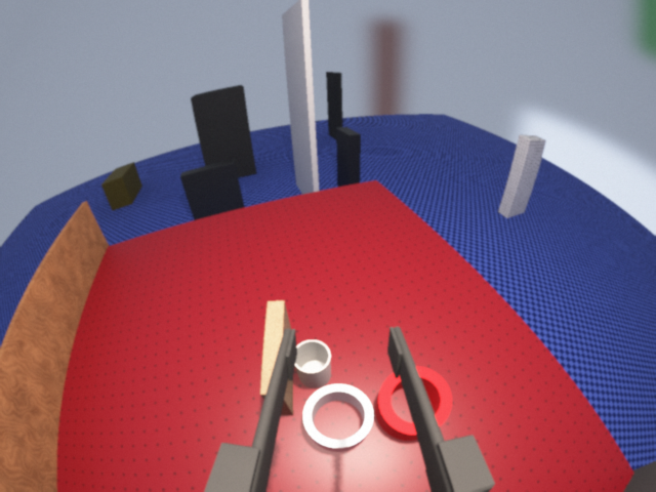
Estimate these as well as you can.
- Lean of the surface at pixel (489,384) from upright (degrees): 90 degrees
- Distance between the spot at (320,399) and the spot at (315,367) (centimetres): 8.2 cm
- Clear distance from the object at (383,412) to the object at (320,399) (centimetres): 1.0 cm
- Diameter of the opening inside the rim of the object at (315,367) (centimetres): 5.2 cm
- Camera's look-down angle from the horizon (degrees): 39 degrees
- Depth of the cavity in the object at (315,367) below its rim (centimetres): 6.8 cm
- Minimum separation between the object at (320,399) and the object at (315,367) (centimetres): 1.8 cm
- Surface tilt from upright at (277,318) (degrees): 89 degrees
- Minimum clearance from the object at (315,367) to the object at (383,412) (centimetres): 8.5 cm
